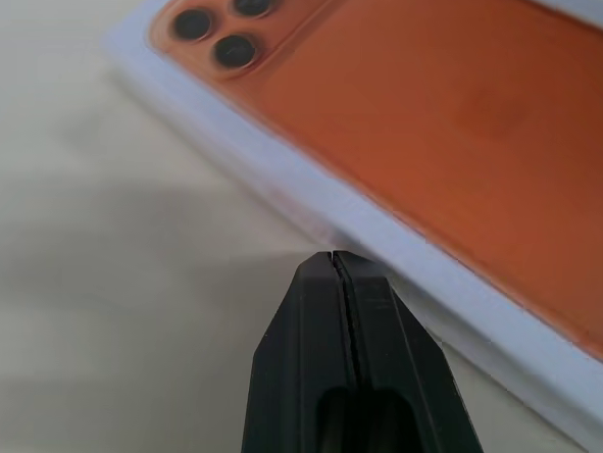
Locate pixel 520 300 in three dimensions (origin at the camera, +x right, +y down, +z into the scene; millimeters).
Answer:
(42, 14, 76)

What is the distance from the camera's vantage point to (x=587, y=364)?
7.3 cm

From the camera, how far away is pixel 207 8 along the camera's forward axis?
0.355ft

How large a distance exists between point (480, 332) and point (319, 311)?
0.109ft

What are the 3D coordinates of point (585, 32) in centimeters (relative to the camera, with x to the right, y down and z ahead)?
(6.8, -4.7, 9.6)

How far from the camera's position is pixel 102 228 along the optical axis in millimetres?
102

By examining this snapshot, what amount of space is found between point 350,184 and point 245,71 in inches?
1.57

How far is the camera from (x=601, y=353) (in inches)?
2.89

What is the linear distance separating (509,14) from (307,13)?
0.163 feet

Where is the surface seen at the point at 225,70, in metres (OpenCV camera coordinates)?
(-0.019, -0.039, 0.099)

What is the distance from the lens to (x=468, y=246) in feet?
0.261

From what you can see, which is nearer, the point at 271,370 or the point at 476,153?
the point at 271,370

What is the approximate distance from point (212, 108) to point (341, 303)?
2.24 inches

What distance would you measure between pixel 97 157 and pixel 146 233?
0.026 metres

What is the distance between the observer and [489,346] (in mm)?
78

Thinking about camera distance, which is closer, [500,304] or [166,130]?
[500,304]

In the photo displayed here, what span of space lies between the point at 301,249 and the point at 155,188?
0.140 feet

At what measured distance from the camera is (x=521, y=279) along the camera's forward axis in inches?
3.04

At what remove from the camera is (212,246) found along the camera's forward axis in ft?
0.336

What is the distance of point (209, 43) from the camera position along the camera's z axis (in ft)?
0.337
